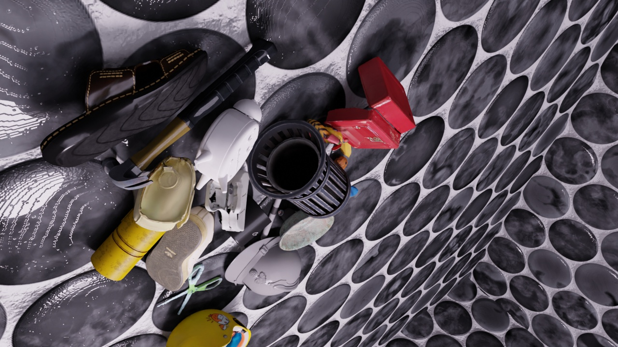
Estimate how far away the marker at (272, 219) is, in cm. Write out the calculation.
Opposite edges: (278, 199), (263, 238)
Physical span parallel to the image plane ~ 10.6 cm
Apparent span = sqrt((278 - 263)**2 + (238 - 199)**2) = 42 px
Focal length ~ 440 px
Distance = focal length * physical span / apparent span = 440 * 10.6 / 42 = 111.0 cm
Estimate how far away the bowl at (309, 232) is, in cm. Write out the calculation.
Opposite edges: (280, 228), (330, 228)
Physical span parallel to the image plane ~ 12.5 cm
Apparent span = 330 - 280 = 50 px
Distance = focal length * physical span / apparent span = 440 * 12.5 / 50 = 110.0 cm
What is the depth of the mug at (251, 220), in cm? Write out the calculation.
Opposite edges: (260, 206), (235, 241)
Physical span parallel to the image plane ~ 9.6 cm
Apparent span = sqrt((260 - 235)**2 + (241 - 206)**2) = 43 px
Distance = focal length * physical span / apparent span = 440 * 9.6 / 43 = 98.2 cm
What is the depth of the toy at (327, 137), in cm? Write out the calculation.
Opposite edges: (308, 119), (351, 152)
Physical span parallel to the image plane ~ 11.8 cm
Apparent span = sqrt((351 - 308)**2 + (152 - 119)**2) = 54 px
Distance = focal length * physical span / apparent span = 440 * 11.8 / 54 = 96.1 cm
